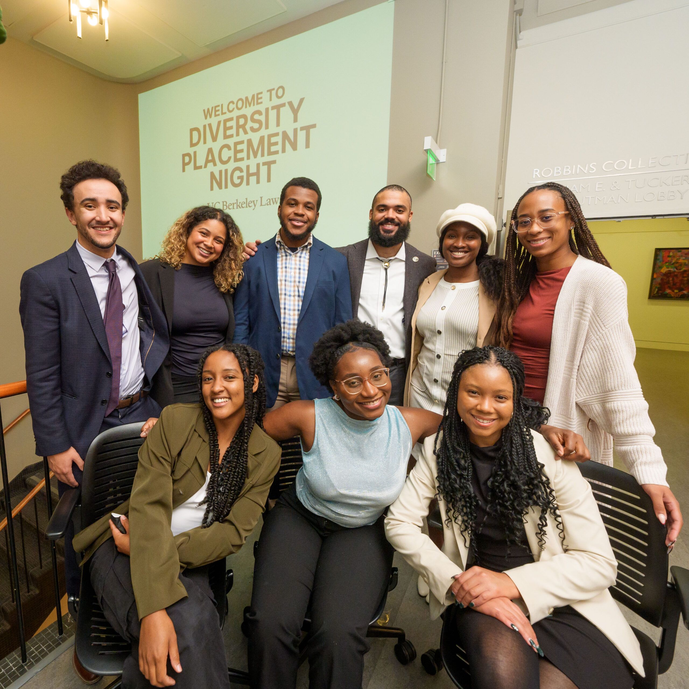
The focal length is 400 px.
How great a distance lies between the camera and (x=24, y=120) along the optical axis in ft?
14.9

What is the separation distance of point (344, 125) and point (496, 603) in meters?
3.49

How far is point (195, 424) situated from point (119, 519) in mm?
393

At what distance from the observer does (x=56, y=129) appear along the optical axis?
4.78 metres

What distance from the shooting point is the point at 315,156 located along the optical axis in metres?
3.55

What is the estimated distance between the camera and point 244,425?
157 cm

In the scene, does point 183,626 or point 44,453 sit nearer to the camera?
point 183,626

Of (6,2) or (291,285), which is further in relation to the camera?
(6,2)

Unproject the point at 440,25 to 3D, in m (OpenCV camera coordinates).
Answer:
(0.73, -2.40, 3.01)

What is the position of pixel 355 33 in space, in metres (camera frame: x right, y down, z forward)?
(0.09, -2.60, 3.33)

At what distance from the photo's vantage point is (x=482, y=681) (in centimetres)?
110

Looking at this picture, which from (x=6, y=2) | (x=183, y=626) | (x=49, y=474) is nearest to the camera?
(x=183, y=626)

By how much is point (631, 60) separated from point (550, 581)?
3071 millimetres

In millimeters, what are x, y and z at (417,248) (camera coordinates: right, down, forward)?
(610, -808, 3344)

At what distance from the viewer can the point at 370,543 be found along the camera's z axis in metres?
1.52

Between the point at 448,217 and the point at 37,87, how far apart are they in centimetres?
532

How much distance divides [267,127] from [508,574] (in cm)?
396

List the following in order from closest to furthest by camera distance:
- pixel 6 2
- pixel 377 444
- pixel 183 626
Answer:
pixel 183 626, pixel 377 444, pixel 6 2

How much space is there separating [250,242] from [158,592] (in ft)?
6.11

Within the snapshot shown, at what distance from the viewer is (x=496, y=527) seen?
4.51ft

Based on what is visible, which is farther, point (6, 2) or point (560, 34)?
point (6, 2)

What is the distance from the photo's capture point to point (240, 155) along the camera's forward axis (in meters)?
3.95

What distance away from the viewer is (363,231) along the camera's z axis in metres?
3.42
